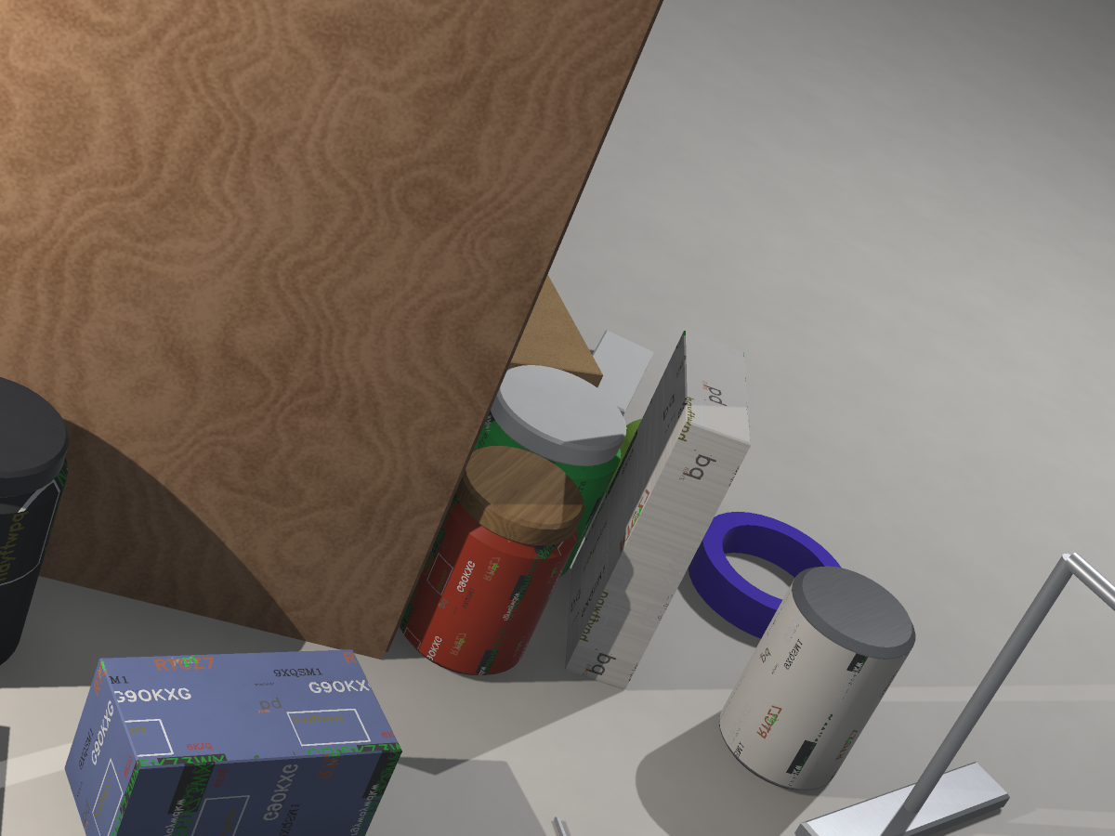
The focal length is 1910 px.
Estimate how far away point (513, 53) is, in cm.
85.0
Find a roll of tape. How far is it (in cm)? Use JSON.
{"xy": [757, 542], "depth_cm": 125.8}
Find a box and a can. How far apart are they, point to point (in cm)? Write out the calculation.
Box: at (658, 509), depth ≈ 102.9 cm
Can: at (816, 677), depth ≈ 103.1 cm
Difference in the image plane ≈ 12.5 cm
Depth difference = 103.1 − 102.9 = 0.2 cm
Straight-line distance = √(difference in the image plane² + depth difference²) = √(12.5² + 0.2²) = 12.5 cm
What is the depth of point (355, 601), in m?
1.015
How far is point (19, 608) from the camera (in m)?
0.908
